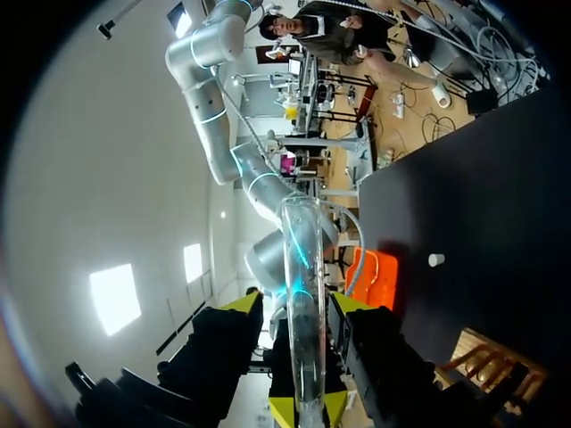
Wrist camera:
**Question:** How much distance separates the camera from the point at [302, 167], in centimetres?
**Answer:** 441.3 centimetres

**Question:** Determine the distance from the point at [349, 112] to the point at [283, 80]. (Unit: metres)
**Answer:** 2.616 metres

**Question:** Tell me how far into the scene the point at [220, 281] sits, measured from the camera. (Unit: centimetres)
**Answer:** 396.0 centimetres

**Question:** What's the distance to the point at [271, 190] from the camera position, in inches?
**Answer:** 16.6 inches

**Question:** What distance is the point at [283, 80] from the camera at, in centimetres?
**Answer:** 392.1 centimetres

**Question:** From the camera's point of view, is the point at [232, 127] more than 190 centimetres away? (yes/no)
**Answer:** yes

